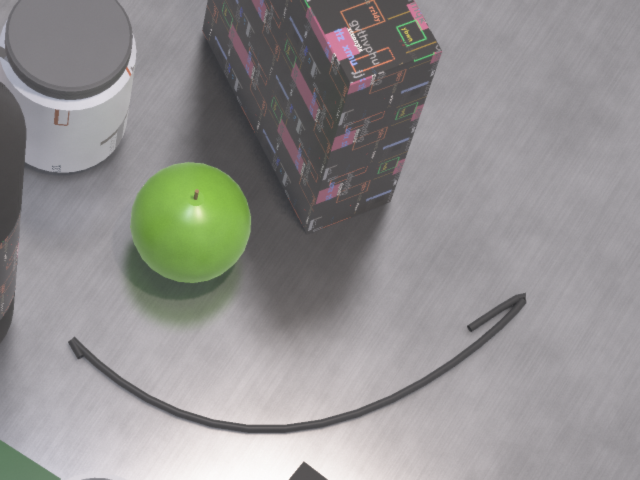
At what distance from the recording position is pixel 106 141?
5.826 ft

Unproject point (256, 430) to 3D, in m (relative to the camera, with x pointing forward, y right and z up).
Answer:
(1.736, -0.039, -0.117)

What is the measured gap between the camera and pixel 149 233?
172.9 centimetres

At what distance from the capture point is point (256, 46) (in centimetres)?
175.7

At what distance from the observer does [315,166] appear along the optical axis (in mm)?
1734

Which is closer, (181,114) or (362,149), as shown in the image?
(362,149)

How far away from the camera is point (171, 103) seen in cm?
182.9

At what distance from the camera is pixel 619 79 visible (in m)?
1.879

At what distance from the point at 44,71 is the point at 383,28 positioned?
21.3cm

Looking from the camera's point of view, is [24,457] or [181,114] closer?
[24,457]

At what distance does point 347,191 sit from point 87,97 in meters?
0.176

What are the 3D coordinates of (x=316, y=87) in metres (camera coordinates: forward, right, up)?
(1.677, -0.002, 0.090)

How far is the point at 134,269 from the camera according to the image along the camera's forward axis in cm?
177.6

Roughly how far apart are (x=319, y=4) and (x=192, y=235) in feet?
0.572

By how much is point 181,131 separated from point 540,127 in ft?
0.774

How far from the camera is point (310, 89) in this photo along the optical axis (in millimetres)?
1689

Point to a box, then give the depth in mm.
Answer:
(328,93), 1661 mm
